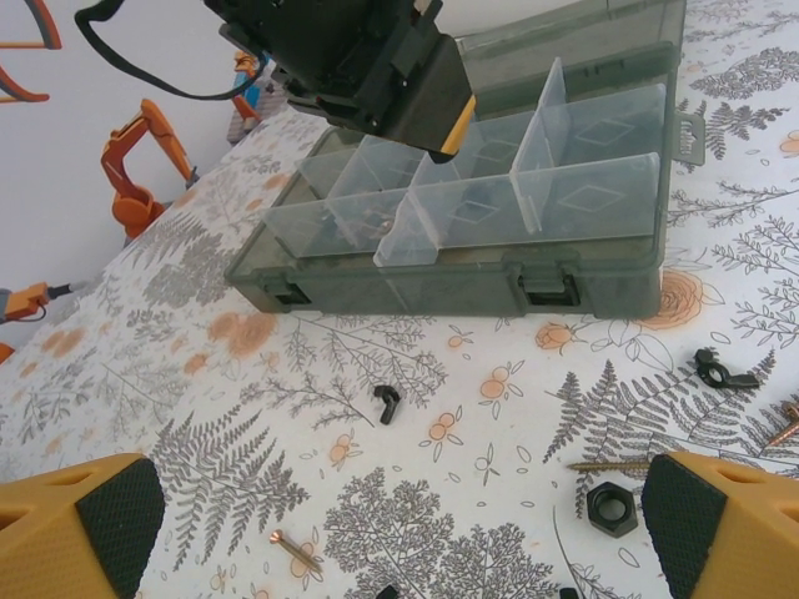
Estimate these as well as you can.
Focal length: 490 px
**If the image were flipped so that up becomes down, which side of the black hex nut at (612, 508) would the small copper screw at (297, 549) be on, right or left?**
left

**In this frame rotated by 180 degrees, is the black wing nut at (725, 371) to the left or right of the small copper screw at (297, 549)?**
left

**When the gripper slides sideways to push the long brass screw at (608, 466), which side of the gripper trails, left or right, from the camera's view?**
left

